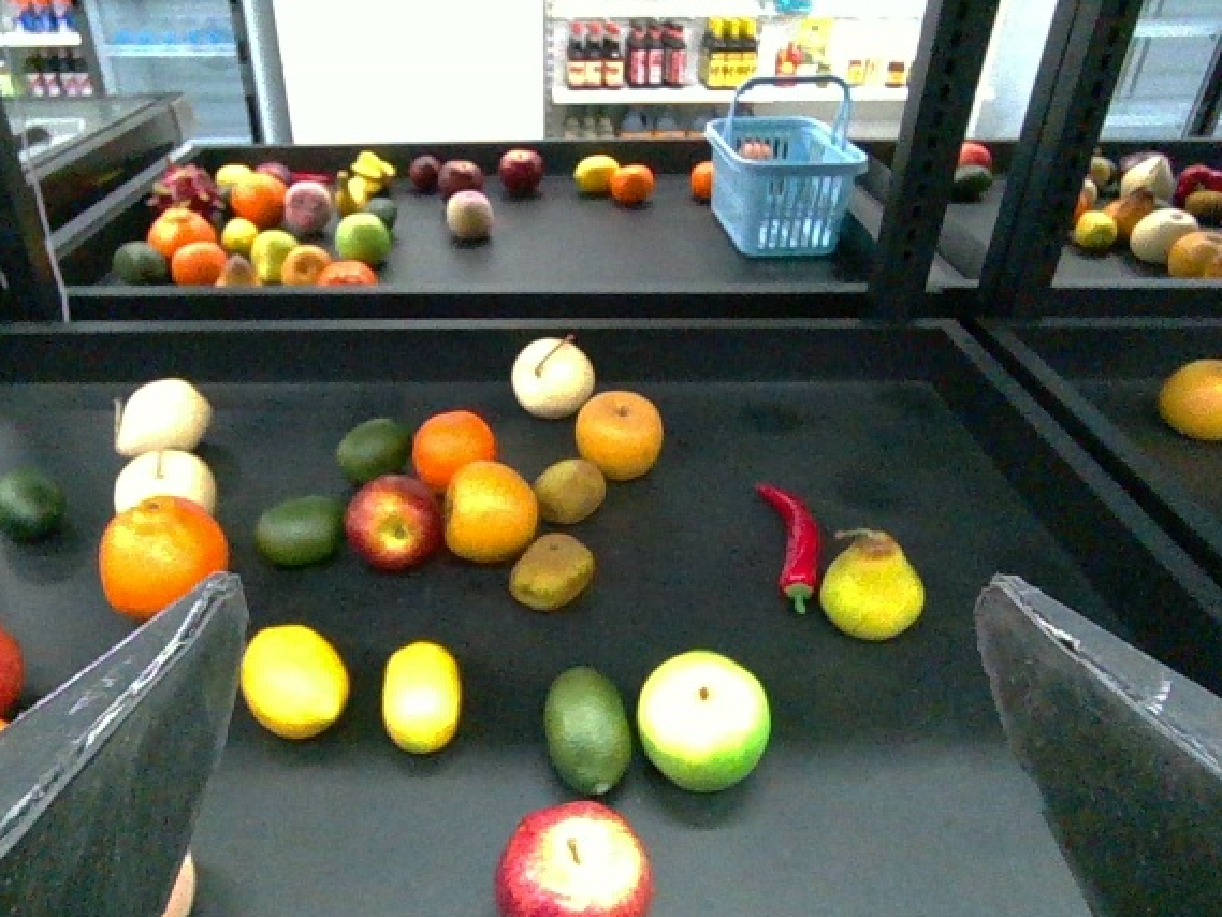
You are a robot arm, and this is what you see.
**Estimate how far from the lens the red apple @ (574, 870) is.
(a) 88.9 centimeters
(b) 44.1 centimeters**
b

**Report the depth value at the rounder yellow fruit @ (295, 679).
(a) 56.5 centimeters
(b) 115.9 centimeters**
a

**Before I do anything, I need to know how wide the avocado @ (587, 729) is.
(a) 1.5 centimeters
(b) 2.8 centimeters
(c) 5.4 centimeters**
c

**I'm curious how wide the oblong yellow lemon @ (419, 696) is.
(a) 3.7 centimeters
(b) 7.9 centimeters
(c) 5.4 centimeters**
c

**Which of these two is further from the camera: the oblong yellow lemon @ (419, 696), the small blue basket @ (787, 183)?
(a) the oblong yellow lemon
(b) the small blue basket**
b

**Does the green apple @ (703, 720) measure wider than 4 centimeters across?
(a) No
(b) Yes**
b

